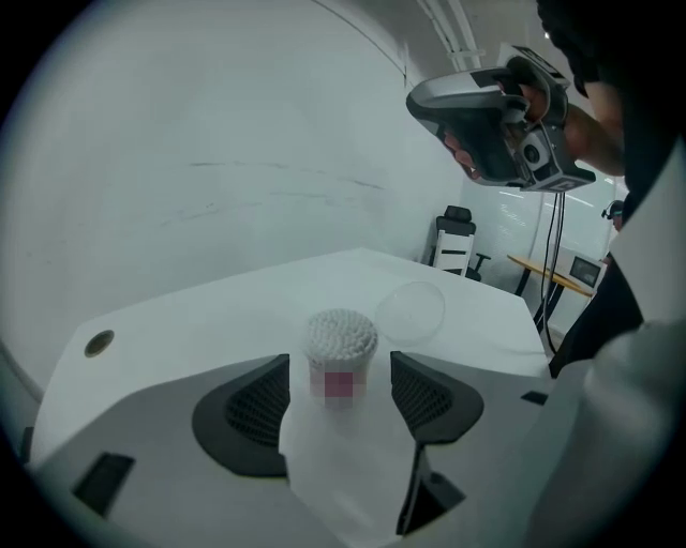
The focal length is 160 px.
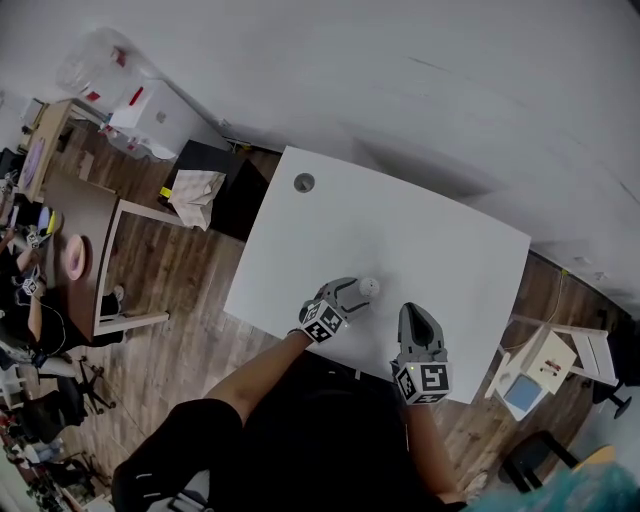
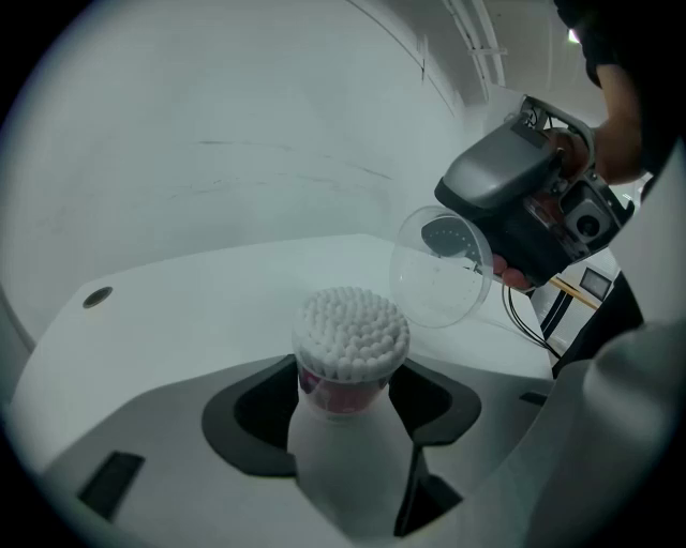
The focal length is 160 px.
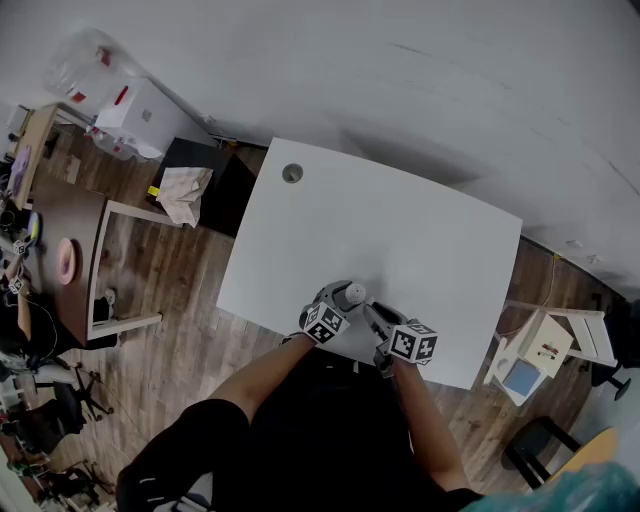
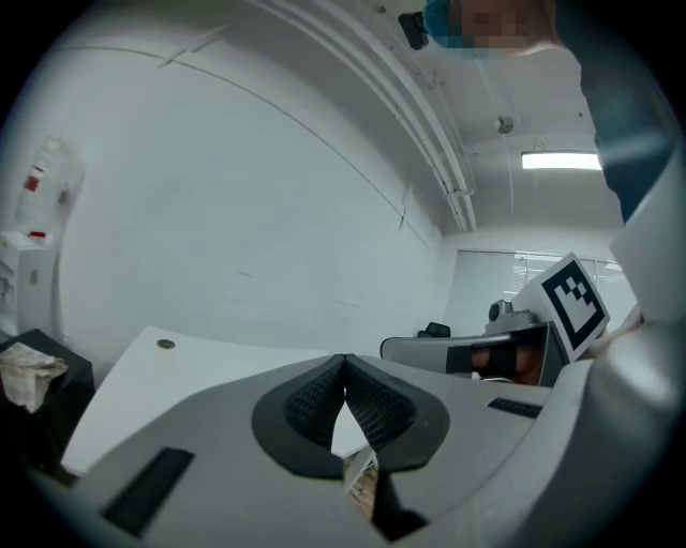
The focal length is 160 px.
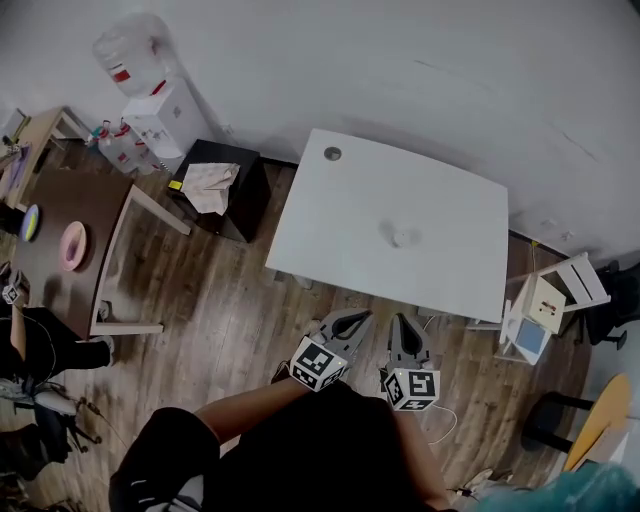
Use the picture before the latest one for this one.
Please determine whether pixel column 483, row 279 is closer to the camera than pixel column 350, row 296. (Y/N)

N.

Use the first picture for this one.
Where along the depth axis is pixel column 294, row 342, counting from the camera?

Roughly 0.197 m.

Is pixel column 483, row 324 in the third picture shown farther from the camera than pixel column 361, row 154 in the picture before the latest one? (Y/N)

N.

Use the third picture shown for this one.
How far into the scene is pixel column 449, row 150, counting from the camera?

Roughly 1.227 m.

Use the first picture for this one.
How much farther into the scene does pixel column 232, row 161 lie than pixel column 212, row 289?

Roughly 0.109 m.

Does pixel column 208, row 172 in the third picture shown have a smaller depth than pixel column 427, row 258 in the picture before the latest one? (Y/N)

Y.

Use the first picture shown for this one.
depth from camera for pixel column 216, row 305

Roughly 0.242 m.

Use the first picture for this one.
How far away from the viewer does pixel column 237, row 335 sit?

Roughly 0.192 m.

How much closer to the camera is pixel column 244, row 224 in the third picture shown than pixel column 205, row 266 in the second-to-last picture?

0.151 m.

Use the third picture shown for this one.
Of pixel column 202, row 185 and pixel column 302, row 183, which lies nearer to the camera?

Pixel column 202, row 185.

